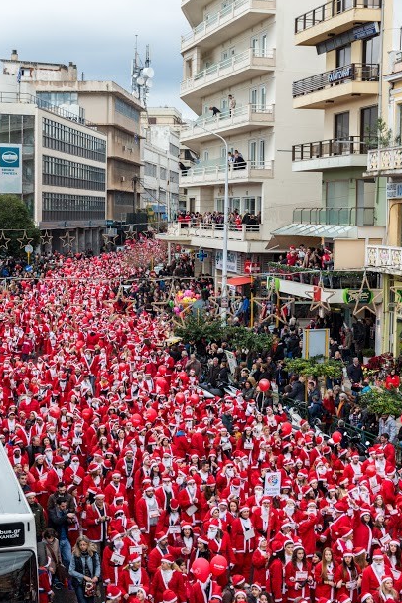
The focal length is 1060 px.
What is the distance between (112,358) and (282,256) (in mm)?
15225

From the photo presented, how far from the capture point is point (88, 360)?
23856 mm

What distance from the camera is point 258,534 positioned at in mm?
12807

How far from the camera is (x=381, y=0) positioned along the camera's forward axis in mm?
29050

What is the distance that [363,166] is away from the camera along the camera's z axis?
3067 cm

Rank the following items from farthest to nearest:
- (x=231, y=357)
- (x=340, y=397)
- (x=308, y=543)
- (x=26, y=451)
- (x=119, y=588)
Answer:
(x=231, y=357)
(x=340, y=397)
(x=26, y=451)
(x=308, y=543)
(x=119, y=588)

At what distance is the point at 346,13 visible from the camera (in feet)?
98.1

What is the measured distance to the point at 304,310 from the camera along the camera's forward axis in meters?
32.9

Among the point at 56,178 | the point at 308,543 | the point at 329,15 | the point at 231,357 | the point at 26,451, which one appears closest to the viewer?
the point at 308,543

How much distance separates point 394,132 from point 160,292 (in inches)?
545

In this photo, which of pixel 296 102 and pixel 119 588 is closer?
pixel 119 588

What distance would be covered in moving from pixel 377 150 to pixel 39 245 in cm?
3345

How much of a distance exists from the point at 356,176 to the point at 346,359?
6.74m

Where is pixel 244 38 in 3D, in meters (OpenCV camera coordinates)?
(1.79, -10.77, 43.55)

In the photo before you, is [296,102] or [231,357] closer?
[231,357]

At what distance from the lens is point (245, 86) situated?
143 feet

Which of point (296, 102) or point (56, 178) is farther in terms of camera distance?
point (56, 178)

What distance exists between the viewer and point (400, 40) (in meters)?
28.5

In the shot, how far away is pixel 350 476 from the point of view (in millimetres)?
14784

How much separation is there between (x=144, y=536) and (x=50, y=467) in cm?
195

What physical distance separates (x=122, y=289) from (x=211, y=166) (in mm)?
11342

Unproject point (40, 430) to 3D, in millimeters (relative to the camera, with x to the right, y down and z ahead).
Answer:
(-2530, 2030, 16712)

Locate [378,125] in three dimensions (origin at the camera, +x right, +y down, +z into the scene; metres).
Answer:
(4.60, -4.54, 27.50)
